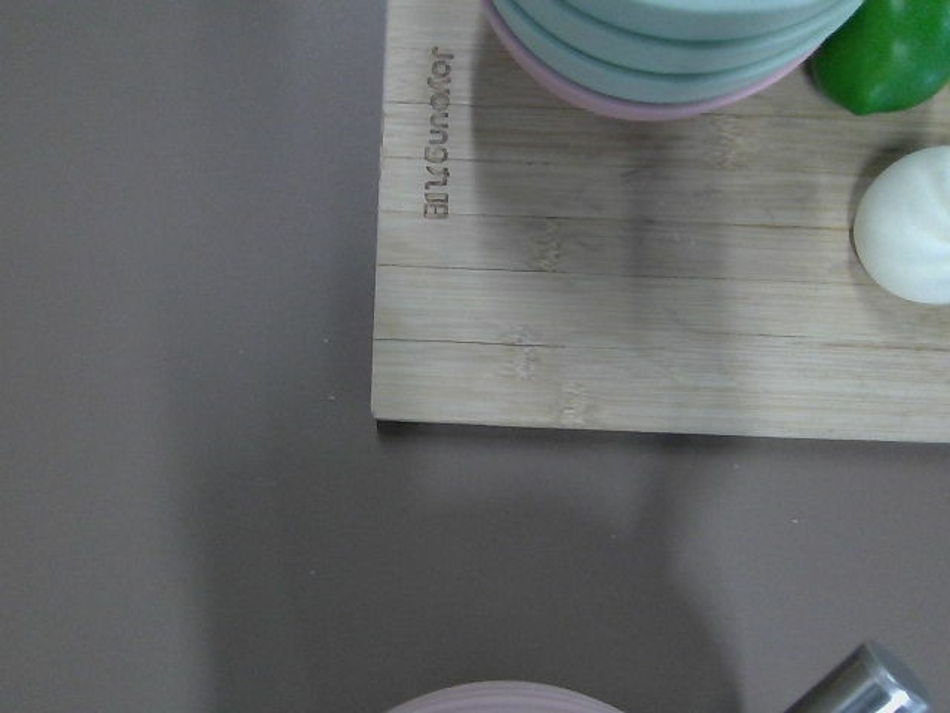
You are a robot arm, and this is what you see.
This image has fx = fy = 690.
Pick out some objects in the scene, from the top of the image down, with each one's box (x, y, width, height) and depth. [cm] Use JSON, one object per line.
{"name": "wooden cutting board", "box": [373, 0, 577, 441], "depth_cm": 28.5}
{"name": "green bell pepper", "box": [812, 0, 138, 114], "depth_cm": 24.1}
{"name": "light blue bowl", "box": [515, 0, 347, 73], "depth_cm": 19.3}
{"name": "light blue bowl", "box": [494, 0, 294, 104], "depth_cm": 21.2}
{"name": "pink bowl", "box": [482, 0, 328, 120], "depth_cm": 22.7}
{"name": "white round object", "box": [854, 146, 96, 159], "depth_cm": 25.7}

